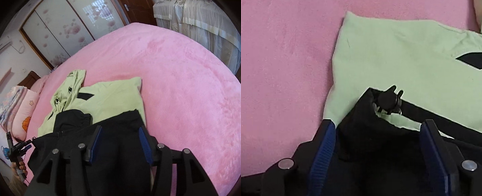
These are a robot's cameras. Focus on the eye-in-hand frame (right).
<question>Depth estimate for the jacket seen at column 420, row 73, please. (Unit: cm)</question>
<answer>20.6cm.</answer>
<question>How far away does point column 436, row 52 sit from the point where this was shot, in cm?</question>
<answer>22.2cm.</answer>
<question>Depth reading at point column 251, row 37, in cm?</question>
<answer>17.7cm.</answer>
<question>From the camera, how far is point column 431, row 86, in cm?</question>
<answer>20.2cm.</answer>
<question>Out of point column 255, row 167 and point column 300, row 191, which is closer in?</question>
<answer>Point column 300, row 191.</answer>
